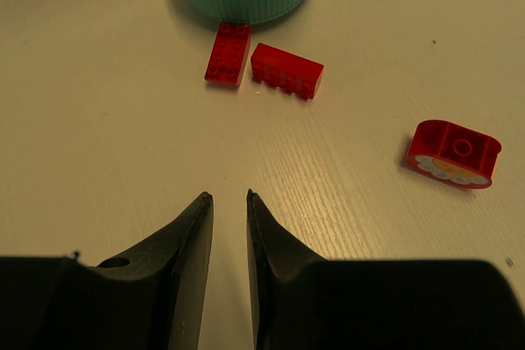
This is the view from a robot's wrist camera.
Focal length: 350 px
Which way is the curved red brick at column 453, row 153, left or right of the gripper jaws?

Right

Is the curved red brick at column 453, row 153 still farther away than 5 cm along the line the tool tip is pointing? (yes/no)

Yes

